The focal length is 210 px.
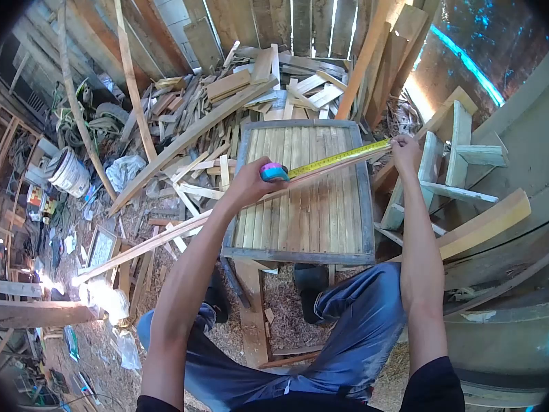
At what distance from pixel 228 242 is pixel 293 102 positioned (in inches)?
27.76

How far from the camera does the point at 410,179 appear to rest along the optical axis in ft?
1.111

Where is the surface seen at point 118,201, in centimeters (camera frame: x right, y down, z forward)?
(-94.3, -3.3, 101.6)

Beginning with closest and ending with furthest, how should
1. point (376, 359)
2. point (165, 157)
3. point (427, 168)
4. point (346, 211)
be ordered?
point (376, 359), point (346, 211), point (427, 168), point (165, 157)

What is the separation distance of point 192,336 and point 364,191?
51.8cm

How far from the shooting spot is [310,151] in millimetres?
543

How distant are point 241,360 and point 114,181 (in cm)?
130.5

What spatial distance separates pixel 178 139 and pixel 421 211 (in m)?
1.013

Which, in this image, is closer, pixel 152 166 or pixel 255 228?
pixel 255 228

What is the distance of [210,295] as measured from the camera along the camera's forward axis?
70.0 cm

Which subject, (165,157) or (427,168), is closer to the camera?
(427,168)

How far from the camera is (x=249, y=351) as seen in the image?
677mm

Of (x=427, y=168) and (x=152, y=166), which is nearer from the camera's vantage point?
(x=427, y=168)

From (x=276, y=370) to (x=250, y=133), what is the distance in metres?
0.710

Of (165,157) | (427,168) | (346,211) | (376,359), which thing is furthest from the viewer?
(165,157)

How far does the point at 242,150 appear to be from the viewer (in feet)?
1.854

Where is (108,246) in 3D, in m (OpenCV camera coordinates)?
(-0.714, 0.167, 0.681)

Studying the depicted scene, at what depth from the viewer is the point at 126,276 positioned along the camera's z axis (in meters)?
0.723

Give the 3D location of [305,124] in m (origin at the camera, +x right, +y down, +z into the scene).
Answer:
(0.088, -0.237, 0.575)

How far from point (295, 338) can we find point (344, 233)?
492 millimetres

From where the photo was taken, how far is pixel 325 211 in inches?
18.63

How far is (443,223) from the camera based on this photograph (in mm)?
534

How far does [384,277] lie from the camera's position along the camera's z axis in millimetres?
330
